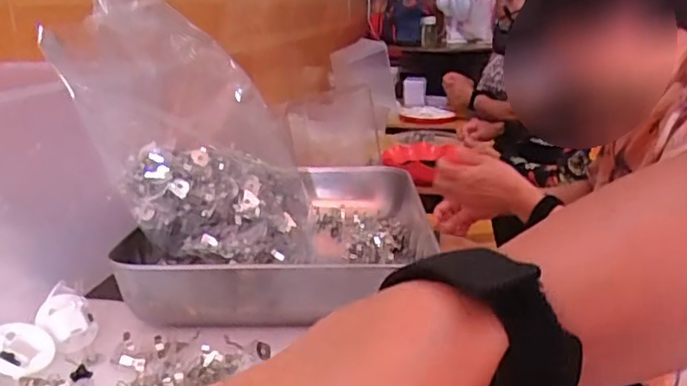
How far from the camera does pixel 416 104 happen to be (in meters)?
2.783

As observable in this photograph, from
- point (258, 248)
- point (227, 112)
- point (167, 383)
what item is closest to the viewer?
point (167, 383)

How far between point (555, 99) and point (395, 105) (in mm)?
1315

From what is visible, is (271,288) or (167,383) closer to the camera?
(167,383)

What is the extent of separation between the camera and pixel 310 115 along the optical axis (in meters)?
1.736

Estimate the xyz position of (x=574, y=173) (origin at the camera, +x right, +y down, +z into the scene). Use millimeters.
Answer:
(581, -48, 1511)

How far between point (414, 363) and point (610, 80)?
0.991 meters

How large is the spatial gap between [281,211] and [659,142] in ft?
2.121

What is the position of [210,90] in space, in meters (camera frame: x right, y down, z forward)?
(-0.097, -0.075, 0.461)

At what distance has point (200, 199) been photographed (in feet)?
1.220

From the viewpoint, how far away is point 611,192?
0.759ft

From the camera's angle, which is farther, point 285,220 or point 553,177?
point 553,177

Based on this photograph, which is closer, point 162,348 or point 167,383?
point 167,383

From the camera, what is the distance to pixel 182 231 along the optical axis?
1.223ft

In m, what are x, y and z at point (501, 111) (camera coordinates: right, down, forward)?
(0.628, -0.325, 2.403)

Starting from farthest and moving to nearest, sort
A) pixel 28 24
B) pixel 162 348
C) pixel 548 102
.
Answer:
pixel 548 102
pixel 28 24
pixel 162 348

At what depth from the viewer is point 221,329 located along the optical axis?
366 millimetres

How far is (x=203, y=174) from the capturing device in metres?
0.380

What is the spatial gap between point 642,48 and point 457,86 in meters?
1.603

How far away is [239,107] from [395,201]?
0.173m

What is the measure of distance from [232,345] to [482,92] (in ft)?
7.179

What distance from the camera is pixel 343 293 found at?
36.0 cm

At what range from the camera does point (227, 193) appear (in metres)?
0.381
